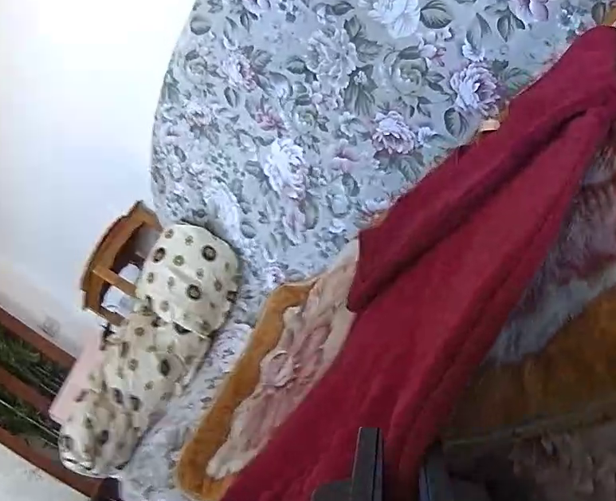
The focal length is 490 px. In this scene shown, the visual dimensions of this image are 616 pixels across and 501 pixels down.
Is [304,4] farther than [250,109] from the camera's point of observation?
No

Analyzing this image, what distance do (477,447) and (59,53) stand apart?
4.770 ft

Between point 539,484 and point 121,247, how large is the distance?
1481 millimetres

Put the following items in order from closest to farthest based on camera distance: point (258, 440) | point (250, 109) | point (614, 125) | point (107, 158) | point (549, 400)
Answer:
point (549, 400)
point (614, 125)
point (258, 440)
point (250, 109)
point (107, 158)

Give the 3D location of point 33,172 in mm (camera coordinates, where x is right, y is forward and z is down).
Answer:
(-1063, 1669, -324)

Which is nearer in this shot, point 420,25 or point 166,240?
point 420,25

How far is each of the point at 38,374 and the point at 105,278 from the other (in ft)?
3.178

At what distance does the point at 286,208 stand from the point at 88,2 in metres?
0.791

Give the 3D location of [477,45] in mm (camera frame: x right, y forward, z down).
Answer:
(215, 593, -282)

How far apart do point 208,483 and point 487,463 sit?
586 millimetres

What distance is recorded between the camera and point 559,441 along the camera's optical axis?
230 mm

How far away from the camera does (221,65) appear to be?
0.888 m

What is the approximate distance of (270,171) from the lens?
955 mm

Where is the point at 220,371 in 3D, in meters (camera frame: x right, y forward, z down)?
(-0.175, 0.934, 0.231)

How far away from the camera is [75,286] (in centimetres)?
216.1

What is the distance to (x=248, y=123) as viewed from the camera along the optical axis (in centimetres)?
93.2

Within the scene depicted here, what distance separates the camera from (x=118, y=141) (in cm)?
140.4

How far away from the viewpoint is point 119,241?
1.514 meters

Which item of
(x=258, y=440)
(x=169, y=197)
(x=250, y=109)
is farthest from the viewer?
(x=169, y=197)

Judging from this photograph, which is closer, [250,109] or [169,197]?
[250,109]

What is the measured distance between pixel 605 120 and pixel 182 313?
0.834 metres

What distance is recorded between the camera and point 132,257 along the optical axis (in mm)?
1590

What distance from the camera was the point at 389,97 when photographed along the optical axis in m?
0.715
